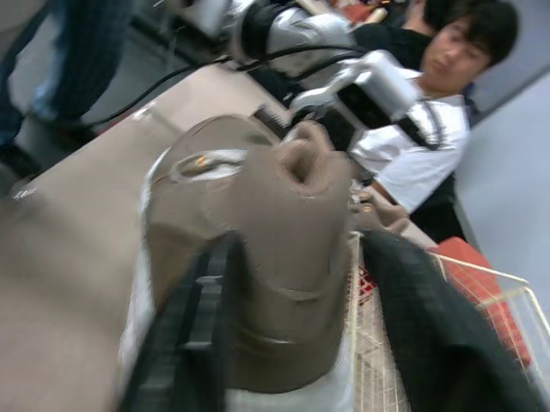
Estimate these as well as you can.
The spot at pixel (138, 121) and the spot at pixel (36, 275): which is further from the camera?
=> For the spot at pixel (138, 121) versus the spot at pixel (36, 275), the deeper object is the spot at pixel (138, 121).
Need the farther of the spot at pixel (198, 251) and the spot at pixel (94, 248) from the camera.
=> Of the spot at pixel (198, 251) and the spot at pixel (94, 248), the one with the larger depth is the spot at pixel (94, 248).
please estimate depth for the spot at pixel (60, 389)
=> Looking through the camera, the spot at pixel (60, 389) is about 23.3cm away.
